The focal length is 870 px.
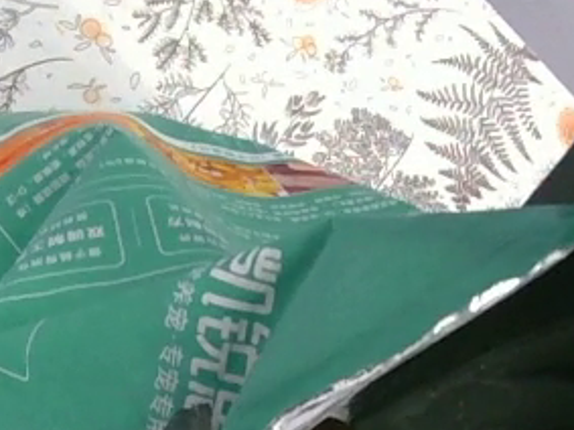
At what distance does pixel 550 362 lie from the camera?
13.8 cm

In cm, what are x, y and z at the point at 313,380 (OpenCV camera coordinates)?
(0.4, 2.3, 12.1)

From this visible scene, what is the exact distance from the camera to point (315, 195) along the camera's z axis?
0.280 meters

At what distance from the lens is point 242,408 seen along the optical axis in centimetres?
12.7

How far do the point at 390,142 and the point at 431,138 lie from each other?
0.034 metres

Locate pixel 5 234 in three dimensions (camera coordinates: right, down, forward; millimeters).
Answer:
(-81, 6, 248)

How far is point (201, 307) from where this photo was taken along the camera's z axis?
0.493 feet

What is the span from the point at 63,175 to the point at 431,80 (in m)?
0.411

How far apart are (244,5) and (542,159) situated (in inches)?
9.57

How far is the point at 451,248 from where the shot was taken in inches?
4.98

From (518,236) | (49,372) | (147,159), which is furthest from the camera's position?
(147,159)

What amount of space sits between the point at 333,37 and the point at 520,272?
1.632 ft

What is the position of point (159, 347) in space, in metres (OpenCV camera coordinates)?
(-0.023, 0.024, 0.153)

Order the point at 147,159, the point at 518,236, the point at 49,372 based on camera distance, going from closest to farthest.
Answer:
1. the point at 518,236
2. the point at 49,372
3. the point at 147,159

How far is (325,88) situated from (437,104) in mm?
88

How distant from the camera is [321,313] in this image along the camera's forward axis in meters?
0.132

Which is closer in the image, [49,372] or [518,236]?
[518,236]

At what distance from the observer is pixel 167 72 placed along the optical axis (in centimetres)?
53.3

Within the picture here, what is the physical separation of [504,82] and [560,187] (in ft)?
1.773

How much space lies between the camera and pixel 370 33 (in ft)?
2.014

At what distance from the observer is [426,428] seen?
0.155m
